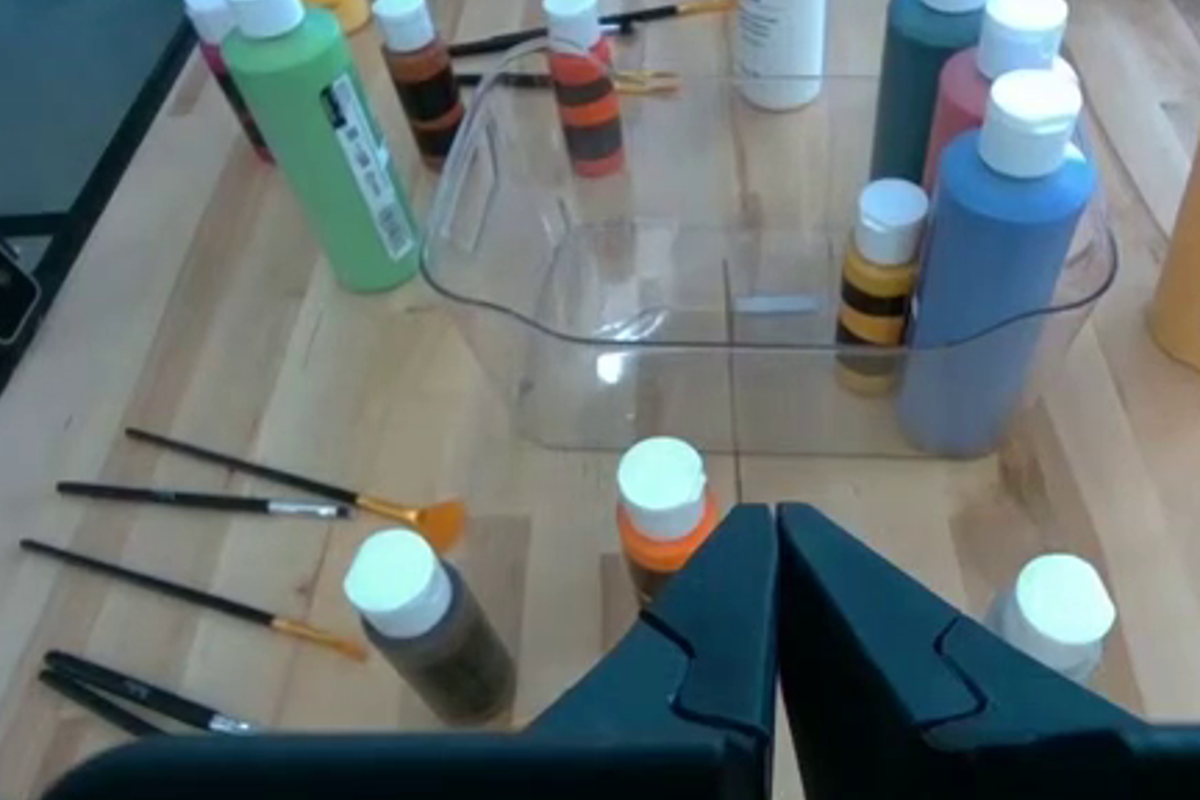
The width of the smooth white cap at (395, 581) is 1.3 inches.
